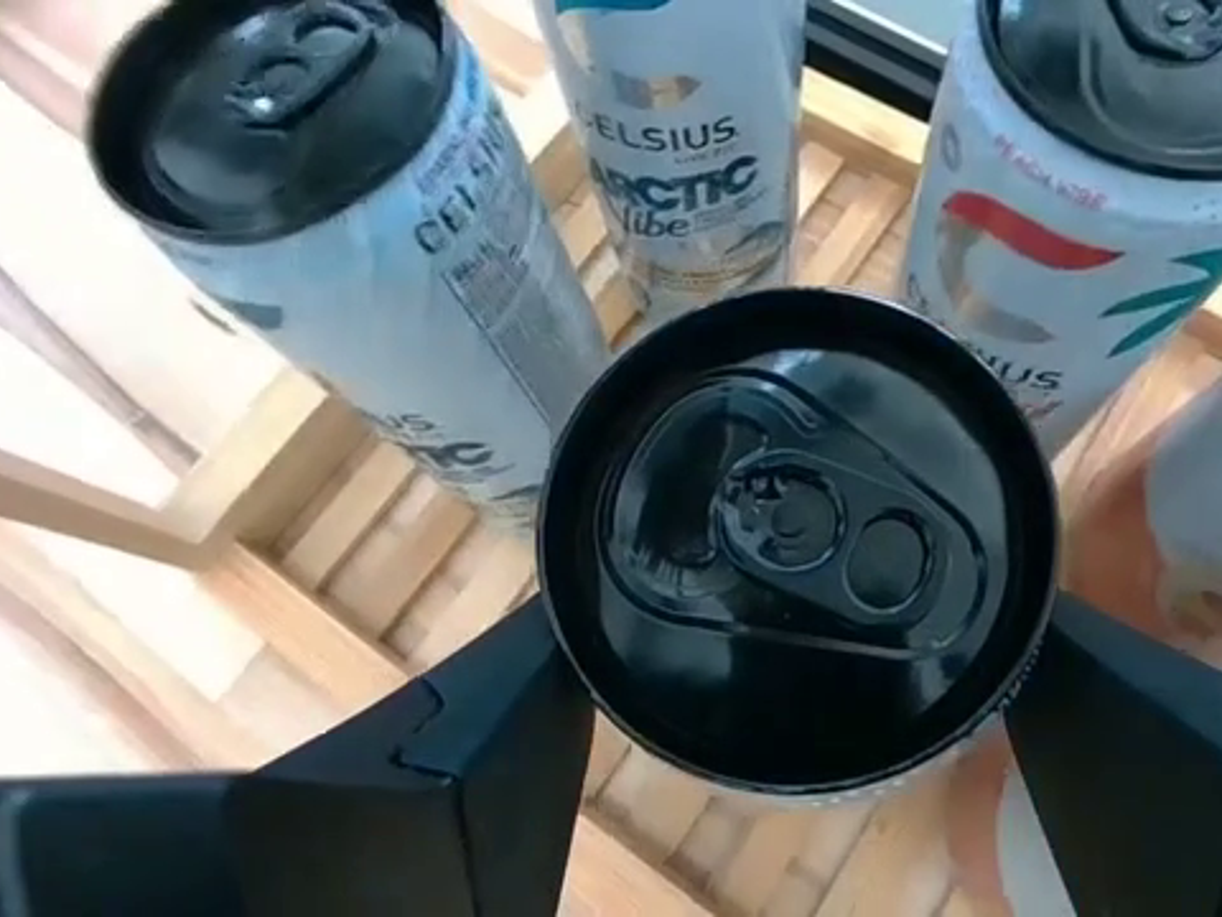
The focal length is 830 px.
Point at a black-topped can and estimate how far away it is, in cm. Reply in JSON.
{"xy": [798, 518], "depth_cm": 9.1}
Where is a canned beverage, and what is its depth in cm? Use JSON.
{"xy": [1144, 123], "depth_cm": 11.1}
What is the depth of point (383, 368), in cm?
14.2
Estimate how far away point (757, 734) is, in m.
0.087
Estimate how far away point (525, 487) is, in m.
0.204
